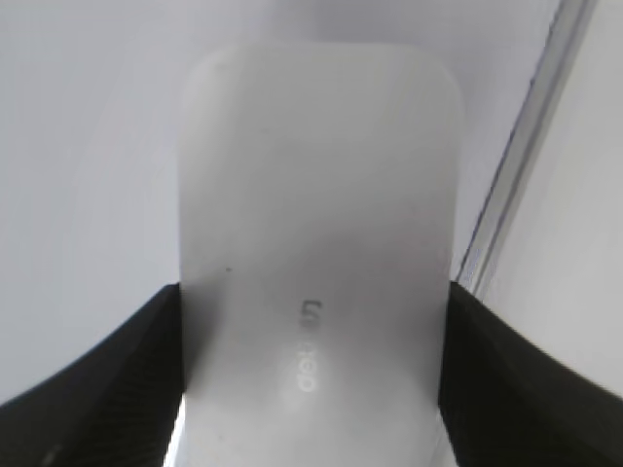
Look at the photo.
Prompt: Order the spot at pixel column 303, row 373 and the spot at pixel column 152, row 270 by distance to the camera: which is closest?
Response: spot at pixel column 303, row 373

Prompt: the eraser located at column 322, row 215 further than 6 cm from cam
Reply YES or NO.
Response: YES

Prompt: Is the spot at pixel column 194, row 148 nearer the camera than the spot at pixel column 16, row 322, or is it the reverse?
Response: spot at pixel column 194, row 148

